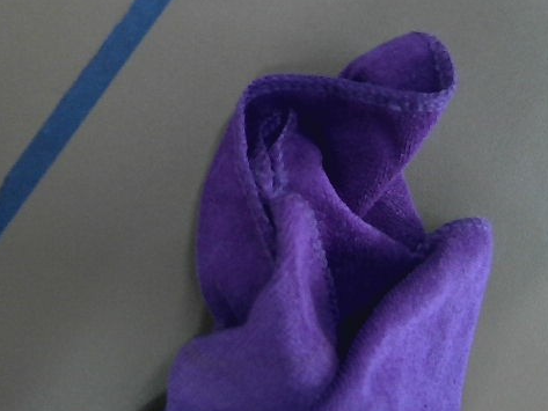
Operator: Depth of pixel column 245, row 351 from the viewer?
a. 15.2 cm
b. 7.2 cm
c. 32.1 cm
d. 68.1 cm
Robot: a
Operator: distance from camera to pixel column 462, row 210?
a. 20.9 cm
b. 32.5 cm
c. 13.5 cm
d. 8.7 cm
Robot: a
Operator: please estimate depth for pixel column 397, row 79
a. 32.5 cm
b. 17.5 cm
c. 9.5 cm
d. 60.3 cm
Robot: b
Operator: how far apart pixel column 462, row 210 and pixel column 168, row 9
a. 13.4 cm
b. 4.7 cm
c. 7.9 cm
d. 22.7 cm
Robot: a
